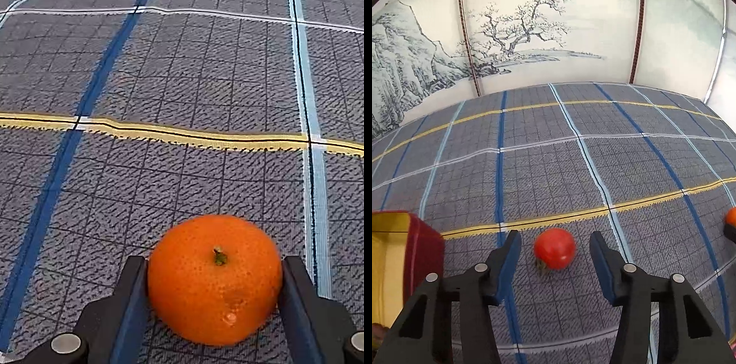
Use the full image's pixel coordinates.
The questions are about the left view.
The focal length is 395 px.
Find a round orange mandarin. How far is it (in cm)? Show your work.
Location: (215, 279)
Opposite edges: (147, 277), (282, 283)
Span in pixels = √((282 - 147)² + (283 - 277)²) = 135 px
True span ≈ 3.6 cm
Distance = focal length · true span / span in pixels = 395 · 3.6 / 135 = 10.5 cm
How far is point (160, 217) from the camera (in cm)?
14.2
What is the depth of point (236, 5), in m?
0.24
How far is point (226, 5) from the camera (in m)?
0.24
